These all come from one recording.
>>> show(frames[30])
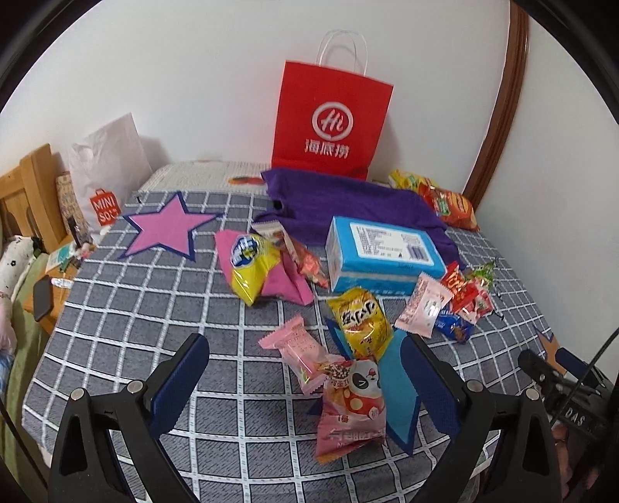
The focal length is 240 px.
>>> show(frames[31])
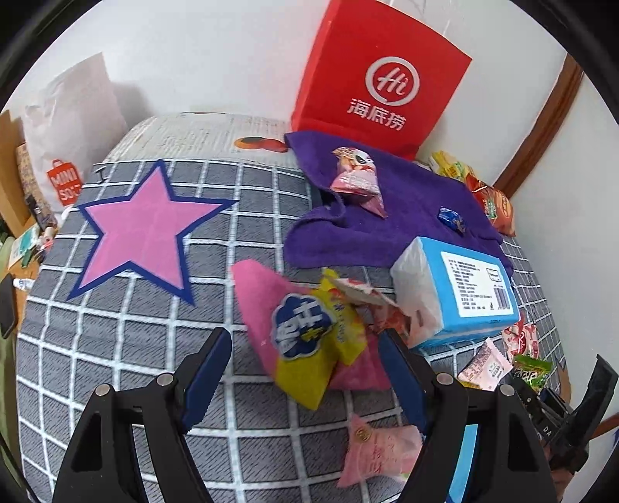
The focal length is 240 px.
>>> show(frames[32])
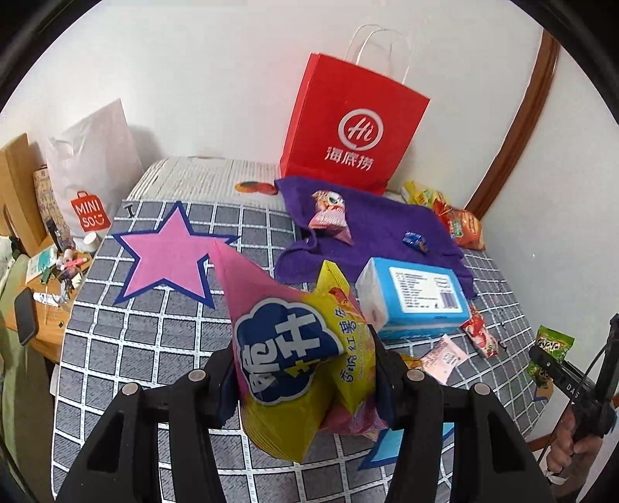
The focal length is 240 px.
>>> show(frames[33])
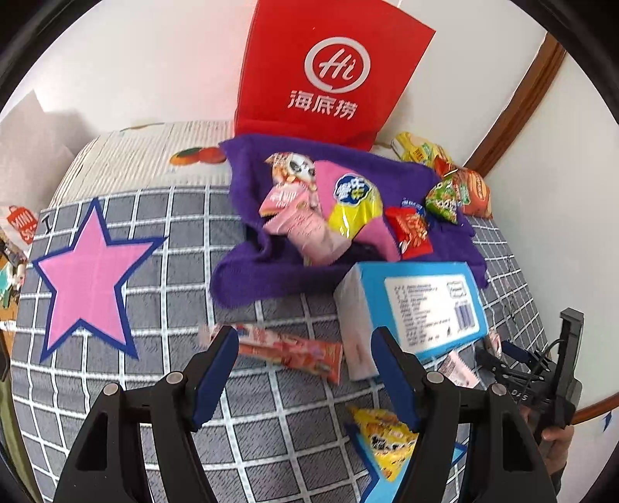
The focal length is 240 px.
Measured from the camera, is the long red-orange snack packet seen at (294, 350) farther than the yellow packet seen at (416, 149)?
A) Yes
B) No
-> B)
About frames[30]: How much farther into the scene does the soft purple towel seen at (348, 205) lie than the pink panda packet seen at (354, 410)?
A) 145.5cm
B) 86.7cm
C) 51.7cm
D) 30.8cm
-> D)
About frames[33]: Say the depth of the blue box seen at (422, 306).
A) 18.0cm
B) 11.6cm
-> A)
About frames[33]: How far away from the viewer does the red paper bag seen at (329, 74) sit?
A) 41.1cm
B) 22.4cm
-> B)
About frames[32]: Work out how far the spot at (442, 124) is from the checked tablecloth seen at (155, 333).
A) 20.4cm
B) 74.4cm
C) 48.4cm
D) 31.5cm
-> B)
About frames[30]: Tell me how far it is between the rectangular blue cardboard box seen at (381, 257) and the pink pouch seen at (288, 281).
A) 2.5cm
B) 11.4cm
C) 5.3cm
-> B)
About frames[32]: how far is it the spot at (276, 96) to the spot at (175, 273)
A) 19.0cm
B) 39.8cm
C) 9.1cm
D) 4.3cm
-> B)
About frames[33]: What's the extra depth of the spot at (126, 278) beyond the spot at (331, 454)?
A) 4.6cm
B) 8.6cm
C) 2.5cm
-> C)
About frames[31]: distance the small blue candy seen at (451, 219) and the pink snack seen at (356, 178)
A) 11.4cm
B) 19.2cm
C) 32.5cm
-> B)
